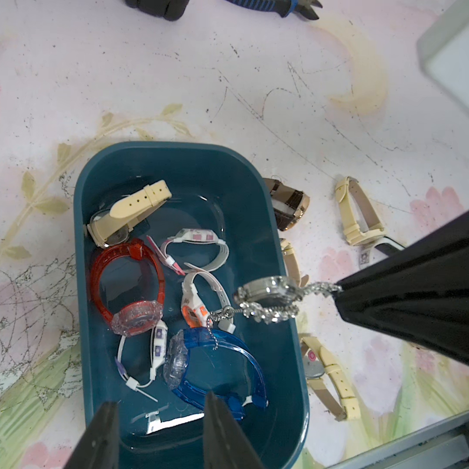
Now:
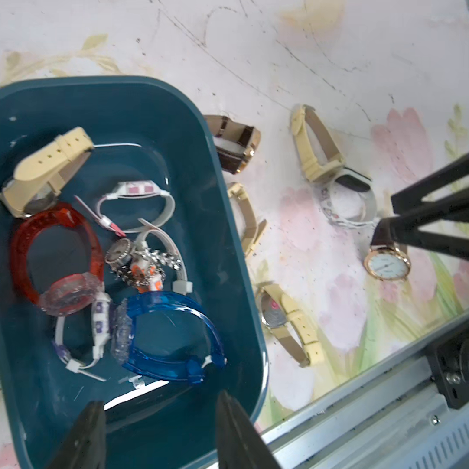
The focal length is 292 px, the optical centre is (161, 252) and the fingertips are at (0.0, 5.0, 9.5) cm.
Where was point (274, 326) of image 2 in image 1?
[310, 377]
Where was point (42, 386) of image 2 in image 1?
[100, 398]
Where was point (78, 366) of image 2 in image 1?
[136, 384]
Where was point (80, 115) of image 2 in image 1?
[161, 170]
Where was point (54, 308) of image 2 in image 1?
[124, 328]
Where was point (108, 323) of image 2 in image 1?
[165, 349]
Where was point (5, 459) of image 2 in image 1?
[58, 461]
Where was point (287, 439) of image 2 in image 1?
out of view
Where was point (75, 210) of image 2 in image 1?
[146, 246]
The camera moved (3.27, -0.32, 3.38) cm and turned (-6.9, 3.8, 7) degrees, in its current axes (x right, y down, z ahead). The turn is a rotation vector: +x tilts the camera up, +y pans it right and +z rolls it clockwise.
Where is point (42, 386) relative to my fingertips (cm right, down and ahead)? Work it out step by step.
In image 1: (100, 398)
Lens distortion: small
Corrected for the turn = (100, 398) rotated by (6.9, -3.8, -7) degrees = (99, 365)
Disparity in x = 99 - 42 = 57 px
Pixels from centre = 99 - 161 = -62 px
Depth = (focal length · move right - pixels from centre · move ahead) / disparity = (292 · 3.27 - (-62) · 3.38) / 57 = (954.84 - (-209.56)) / 57 = 1164.4 / 57 = 20.4 cm
Right of the camera ≈ -8.3 cm
Down from the camera ≈ 8.8 cm
Offset = (right, down, depth) - fingertips = (-8.3, 8.8, 20.4) - (0.0, 5.0, 9.5) = (-8.3, 3.8, 10.9) cm
Between the fingers? no
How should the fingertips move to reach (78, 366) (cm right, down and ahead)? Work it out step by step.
In image 1: (136, 384)
Lens distortion: small
Corrected for the turn = (136, 384) rotated by (6.9, -3.8, -7) degrees = (132, 347)
Disparity in x = 132 - 78 = 54 px
Pixels from centre = 132 - 161 = -29 px
Depth = (focal length · move right - pixels from centre · move ahead) / disparity = (292 · 3.27 - (-29) · 3.38) / 54 = (954.84 - (-98.02)) / 54 = 1052.86 / 54 = 19.5 cm
Right of the camera ≈ -5.5 cm
Down from the camera ≈ 7.1 cm
Offset = (right, down, depth) - fingertips = (-5.5, 7.1, 19.5) - (0.0, 5.0, 9.5) = (-5.5, 2.1, 10.0) cm
Between the fingers? no
